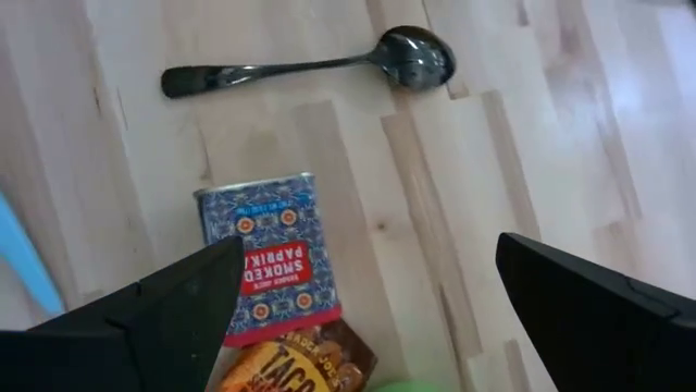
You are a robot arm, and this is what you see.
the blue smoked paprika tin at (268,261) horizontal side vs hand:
left
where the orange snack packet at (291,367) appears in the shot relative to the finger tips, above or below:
below
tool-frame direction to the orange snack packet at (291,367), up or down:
down
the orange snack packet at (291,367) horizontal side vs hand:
left
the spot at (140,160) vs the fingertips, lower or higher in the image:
higher
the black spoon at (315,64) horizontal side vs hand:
left
